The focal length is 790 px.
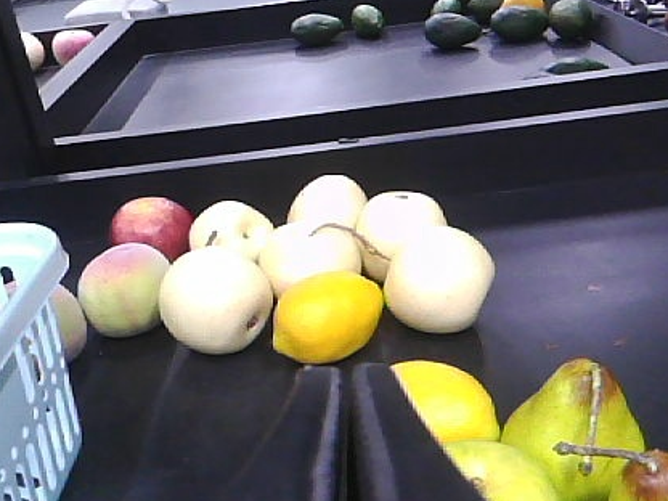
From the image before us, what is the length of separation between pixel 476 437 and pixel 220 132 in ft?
1.841

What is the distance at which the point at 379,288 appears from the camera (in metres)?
0.674

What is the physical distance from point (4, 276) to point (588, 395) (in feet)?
1.193

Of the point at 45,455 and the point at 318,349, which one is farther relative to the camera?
the point at 318,349

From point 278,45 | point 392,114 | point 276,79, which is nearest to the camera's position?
point 392,114

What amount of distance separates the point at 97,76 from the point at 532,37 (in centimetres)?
72.9

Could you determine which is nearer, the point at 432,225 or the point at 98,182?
the point at 432,225

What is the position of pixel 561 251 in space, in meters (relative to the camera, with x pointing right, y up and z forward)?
(0.202, -0.001, 0.706)

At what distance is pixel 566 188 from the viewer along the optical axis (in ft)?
2.695

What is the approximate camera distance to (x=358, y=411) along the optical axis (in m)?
0.102

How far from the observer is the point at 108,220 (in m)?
0.845

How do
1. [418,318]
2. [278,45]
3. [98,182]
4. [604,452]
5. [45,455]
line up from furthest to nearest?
[278,45] → [98,182] → [418,318] → [45,455] → [604,452]

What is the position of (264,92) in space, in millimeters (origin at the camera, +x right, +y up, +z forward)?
(-112, 253, 1264)

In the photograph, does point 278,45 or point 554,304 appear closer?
point 554,304

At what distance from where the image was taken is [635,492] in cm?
35.1

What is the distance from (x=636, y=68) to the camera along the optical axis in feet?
2.972

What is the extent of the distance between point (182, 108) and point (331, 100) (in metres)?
0.237

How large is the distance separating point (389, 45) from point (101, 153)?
27.37 inches

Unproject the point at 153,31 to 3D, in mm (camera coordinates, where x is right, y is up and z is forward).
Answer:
(-359, 436, 1573)

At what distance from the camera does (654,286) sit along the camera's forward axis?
2.091 ft

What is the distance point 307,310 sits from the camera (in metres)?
0.573

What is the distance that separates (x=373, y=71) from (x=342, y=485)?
1.241 m

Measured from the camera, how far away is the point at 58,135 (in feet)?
3.636
